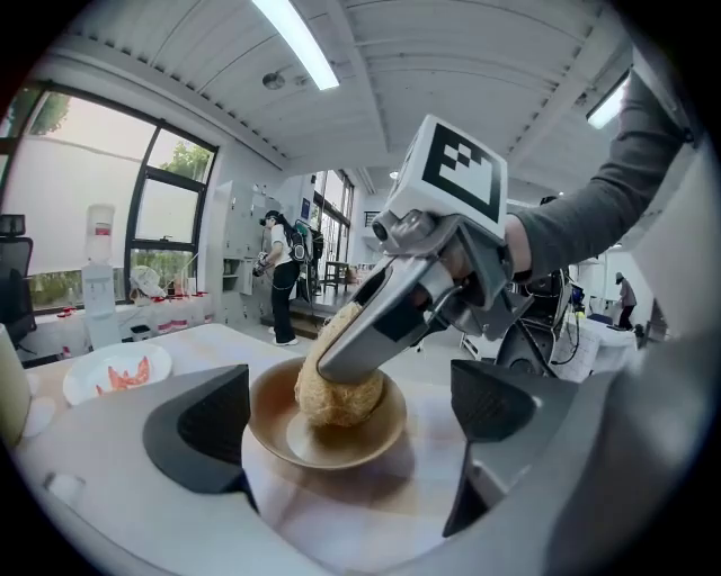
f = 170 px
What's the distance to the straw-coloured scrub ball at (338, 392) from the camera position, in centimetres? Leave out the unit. 12.2
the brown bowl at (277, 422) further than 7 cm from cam yes
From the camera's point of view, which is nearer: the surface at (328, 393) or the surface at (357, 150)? surface at (328, 393)
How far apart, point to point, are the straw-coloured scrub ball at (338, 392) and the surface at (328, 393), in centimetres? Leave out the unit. 0.8
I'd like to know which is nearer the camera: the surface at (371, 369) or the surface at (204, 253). surface at (371, 369)
